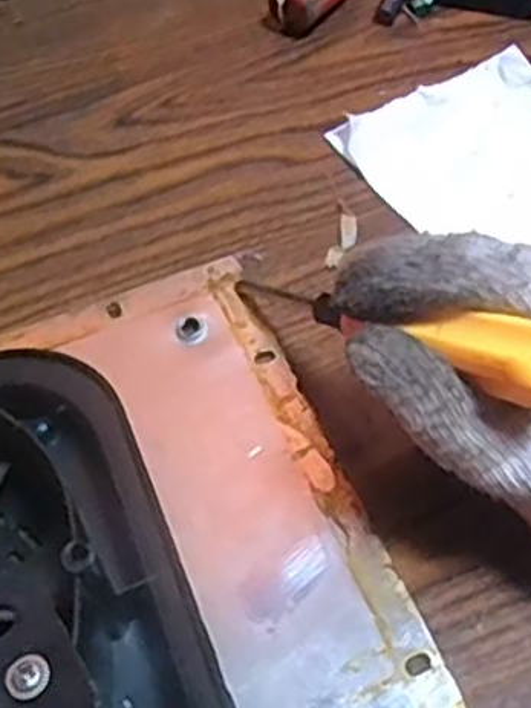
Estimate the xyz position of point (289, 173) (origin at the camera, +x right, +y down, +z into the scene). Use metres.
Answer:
(0.010, -0.076, 0.398)

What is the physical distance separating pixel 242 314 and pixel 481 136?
136 millimetres

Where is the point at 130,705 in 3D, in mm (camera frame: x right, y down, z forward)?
(-36, 95, 275)

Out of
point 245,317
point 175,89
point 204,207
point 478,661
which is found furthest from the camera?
point 175,89

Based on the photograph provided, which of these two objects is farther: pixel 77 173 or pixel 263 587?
pixel 77 173

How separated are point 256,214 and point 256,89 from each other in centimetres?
7.9

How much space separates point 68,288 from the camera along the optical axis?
369mm

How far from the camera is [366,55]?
44.2 cm

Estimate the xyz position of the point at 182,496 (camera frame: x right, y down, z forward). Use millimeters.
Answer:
(-26, 45, 314)

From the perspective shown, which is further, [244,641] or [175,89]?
[175,89]

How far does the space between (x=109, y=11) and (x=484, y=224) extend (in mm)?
228

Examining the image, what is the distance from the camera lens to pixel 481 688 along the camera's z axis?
10.79 inches

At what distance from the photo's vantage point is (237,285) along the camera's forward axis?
1.177 ft

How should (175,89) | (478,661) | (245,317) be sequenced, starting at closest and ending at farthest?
(478,661)
(245,317)
(175,89)

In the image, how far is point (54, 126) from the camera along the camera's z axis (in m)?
0.427

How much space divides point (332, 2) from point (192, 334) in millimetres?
194

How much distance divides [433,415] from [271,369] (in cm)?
10.3

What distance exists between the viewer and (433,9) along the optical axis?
45.6cm

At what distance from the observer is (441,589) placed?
29.2 centimetres

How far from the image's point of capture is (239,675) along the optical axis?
0.914 feet

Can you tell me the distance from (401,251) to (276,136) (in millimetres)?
172

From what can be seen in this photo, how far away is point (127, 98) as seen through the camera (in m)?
0.434
